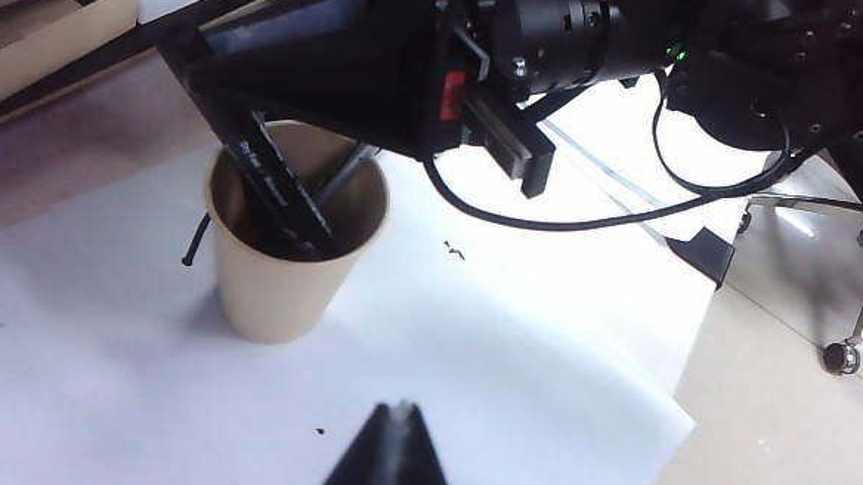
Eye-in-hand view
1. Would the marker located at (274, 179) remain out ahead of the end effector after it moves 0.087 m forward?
yes
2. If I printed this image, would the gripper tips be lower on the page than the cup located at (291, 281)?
yes
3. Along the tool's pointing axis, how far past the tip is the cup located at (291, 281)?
0.151 m
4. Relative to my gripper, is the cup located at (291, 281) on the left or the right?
left
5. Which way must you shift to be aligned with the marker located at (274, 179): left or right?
left
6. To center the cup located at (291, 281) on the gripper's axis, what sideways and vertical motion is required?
0.064 m to the left, 0.098 m down
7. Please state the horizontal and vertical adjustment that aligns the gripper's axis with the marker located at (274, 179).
0.066 m to the left, 0.053 m down
